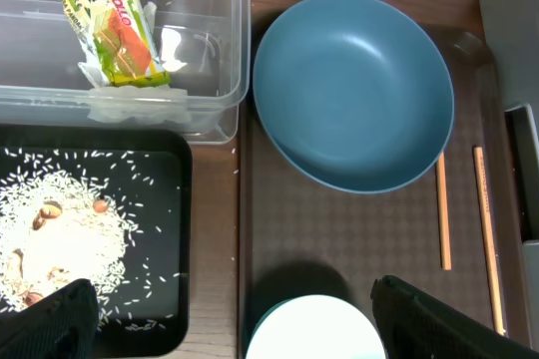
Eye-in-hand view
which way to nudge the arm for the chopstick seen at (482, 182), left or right That's right.
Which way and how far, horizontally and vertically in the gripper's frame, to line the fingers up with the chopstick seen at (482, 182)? Go 276mm right and 87mm down.
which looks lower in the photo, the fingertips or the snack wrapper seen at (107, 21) In the photo, the fingertips appear lower than the snack wrapper seen at (107, 21).
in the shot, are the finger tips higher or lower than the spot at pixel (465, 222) The finger tips are lower in the shot.
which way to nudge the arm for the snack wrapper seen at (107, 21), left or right That's left.
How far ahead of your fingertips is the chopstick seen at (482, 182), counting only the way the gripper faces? About 247mm along the axis.
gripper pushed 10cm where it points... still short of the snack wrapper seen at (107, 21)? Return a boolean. true
